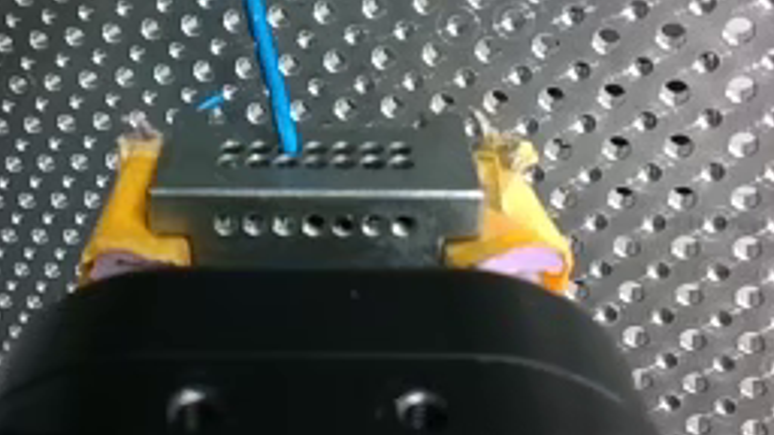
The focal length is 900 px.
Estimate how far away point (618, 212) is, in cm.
33.2
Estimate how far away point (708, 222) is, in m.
0.320
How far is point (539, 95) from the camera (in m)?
0.325
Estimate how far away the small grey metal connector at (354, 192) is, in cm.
11.0
